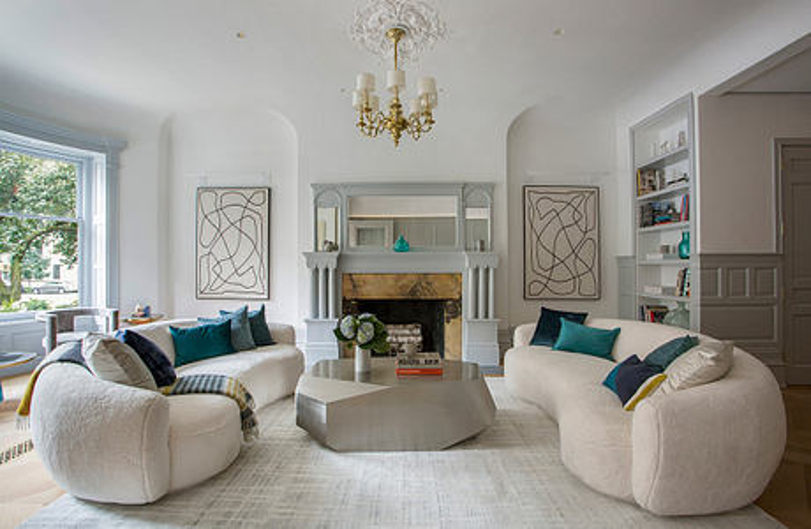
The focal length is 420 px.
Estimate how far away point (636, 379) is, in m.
2.25
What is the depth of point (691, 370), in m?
1.93
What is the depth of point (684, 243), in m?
4.12
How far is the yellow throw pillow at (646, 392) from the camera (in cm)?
204.7
